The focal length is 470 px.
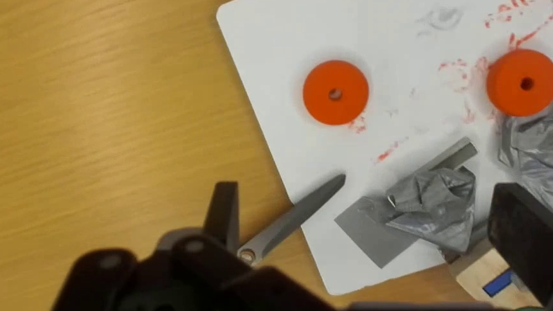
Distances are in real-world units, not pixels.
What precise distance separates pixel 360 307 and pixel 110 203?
245 mm

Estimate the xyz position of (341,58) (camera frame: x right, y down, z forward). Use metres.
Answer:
(0.038, -0.057, 0.273)

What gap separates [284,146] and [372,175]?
0.190 ft

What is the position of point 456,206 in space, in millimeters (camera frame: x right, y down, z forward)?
(108, 31, 285)

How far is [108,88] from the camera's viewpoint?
11.27 inches

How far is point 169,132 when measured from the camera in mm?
294

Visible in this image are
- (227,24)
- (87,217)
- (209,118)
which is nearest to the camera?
(227,24)

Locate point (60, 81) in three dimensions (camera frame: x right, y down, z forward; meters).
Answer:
(-0.132, -0.045, 0.286)

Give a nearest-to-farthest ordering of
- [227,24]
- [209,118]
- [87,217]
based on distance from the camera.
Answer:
[227,24] < [209,118] < [87,217]

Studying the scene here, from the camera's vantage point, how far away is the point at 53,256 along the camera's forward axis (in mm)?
326

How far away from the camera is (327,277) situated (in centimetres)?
32.2

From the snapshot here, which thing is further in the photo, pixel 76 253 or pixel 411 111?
pixel 76 253

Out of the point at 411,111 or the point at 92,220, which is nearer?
the point at 411,111

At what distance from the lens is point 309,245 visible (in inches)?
12.40

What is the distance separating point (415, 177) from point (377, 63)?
73 mm

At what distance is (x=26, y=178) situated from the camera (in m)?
0.31

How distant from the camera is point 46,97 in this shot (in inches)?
11.39

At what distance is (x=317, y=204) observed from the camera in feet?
0.98

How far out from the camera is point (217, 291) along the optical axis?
96 mm

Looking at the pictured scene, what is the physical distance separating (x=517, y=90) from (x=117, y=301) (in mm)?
243

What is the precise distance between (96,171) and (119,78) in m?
0.07

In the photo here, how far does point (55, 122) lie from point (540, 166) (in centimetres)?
29.6

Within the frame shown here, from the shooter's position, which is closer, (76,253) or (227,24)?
(227,24)
